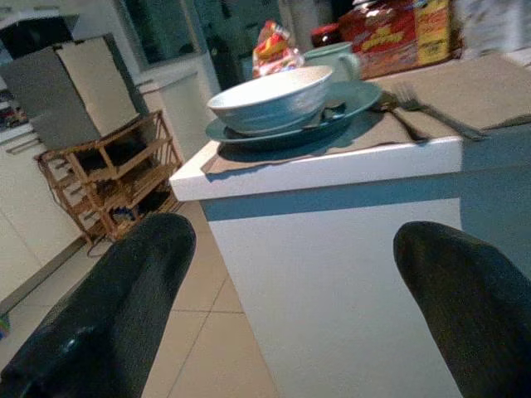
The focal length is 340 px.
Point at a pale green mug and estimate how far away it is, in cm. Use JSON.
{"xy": [335, 59], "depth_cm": 52.4}
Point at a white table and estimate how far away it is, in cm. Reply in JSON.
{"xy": [332, 165], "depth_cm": 35.9}
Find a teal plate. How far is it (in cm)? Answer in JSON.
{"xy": [358, 96], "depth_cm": 45.4}
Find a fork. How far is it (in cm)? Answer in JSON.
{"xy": [431, 112], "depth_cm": 38.8}
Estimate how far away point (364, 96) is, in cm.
44.1
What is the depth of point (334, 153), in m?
0.357
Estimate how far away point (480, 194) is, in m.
0.349
